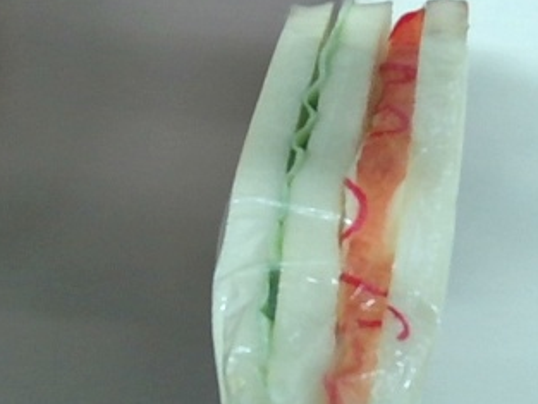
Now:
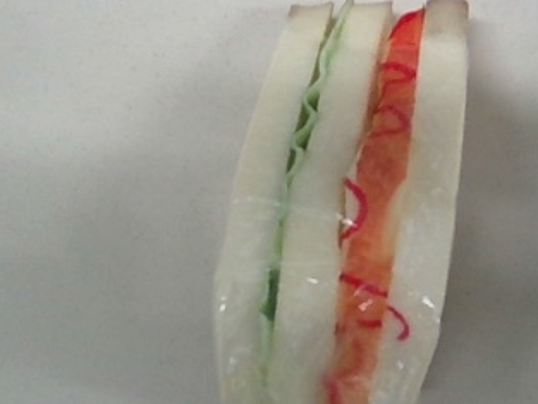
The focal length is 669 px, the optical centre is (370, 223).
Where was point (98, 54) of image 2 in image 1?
[488, 114]
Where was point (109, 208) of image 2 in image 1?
[472, 214]
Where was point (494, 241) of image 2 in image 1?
out of view
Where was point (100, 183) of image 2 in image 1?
[470, 197]
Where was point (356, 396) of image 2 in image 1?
moved
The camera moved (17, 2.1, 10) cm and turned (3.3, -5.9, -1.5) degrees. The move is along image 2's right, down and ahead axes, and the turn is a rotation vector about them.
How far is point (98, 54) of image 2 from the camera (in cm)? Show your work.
Match in image 1: (488, 114)
Lens distortion: small
Corrected for the turn = (488, 114) rotated by (-3.3, 5.9, 1.5) degrees = (562, 155)
Parallax in x = 562 − 98 = 464 px
Pixels from centre = 562 − 370 = 192 px
Depth = (focal length × move right − pixels from centre × move ahead) ÷ parallax = (669 × 17 − 192 × 10) ÷ 464 = (11373 − 1920) ÷ 464 = 9453 ÷ 464 = 20.4 cm
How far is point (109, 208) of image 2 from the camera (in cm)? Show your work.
Match in image 1: (472, 214)
Lens distortion: small
Corrected for the turn = (472, 214) rotated by (-3.3, 5.9, 1.5) degrees = (544, 256)
Parallax in x = 544 − 109 = 435 px
Pixels from centre = 544 − 370 = 174 px
Depth = (focal length × move right − pixels from centre × move ahead) ÷ parallax = (669 × 17 − 174 × 10) ÷ 435 = (11373 − 1740) ÷ 435 = 9633 ÷ 435 = 22.1 cm
